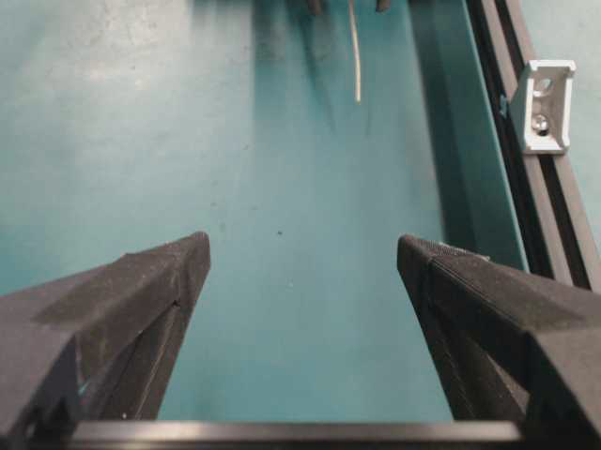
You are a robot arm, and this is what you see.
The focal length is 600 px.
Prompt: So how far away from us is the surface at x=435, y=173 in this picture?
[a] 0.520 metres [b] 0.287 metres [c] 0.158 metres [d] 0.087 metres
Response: b

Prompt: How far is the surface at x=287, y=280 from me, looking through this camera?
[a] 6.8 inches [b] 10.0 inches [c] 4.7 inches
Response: b

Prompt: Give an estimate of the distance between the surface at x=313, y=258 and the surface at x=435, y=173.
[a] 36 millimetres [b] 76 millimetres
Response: b

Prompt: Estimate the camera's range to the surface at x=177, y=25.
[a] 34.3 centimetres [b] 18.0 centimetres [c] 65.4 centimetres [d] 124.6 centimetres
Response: a

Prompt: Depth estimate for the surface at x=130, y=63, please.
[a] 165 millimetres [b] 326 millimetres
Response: b

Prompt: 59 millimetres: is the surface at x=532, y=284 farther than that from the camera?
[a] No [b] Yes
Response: b

